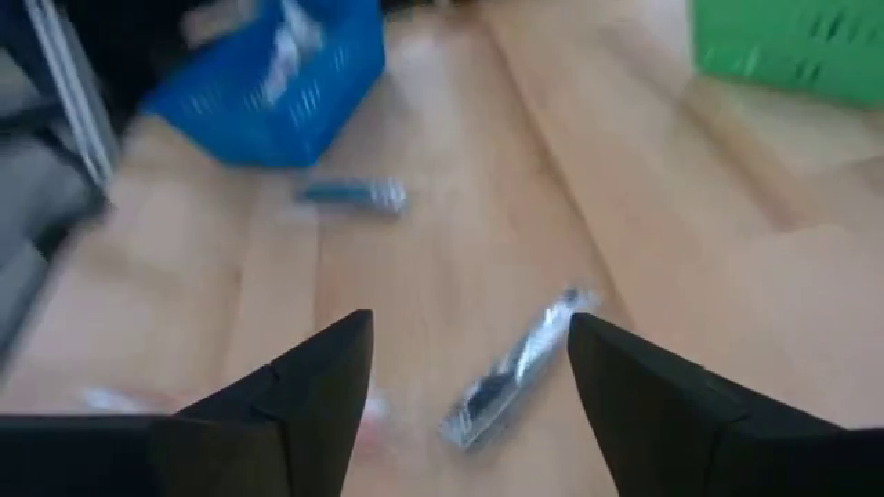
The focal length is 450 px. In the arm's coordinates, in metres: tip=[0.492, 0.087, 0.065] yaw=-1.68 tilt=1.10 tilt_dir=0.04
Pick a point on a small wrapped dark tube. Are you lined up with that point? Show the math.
Small wrapped dark tube: pixel (514, 372)
Where the gripper would land, going straight down: (522, 429)
Gap right in the image ≈ -0.001 m
Gap up in the image ≈ 0.021 m
Image right, in the arm's axes = (cos(yaw), sin(yaw)) = (cos(-1.68), sin(-1.68)) = (-0.109, -0.994)
Image up, in the arm's axes = (-sin(yaw), cos(yaw)) = (0.994, -0.109)
Move = gap right · image right + gap up · image up = -0.001 · (-0.109, -0.994) + 0.021 · (0.994, -0.109) = (0.021, -0.001) m
Target = tip + move = (0.492, 0.087) + (0.021, -0.001) = (0.513, 0.086) m
Distance to move = √(0.021² + (-0.001)²) = 0.021 m
Lined up (within 0.02 m)? 0.021 ≥ 0.02, so no
